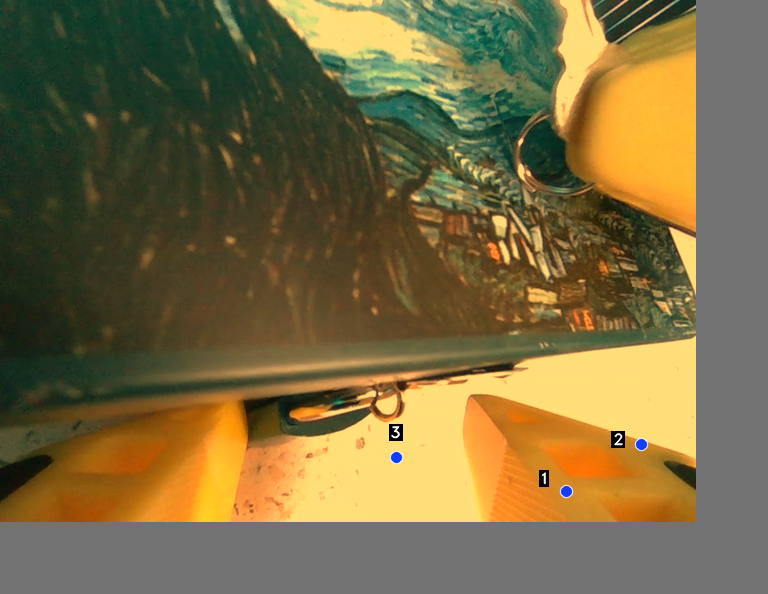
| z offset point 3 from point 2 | 2.4 in. |
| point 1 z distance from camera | 2.2 in. |
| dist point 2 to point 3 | 2.9 in. |
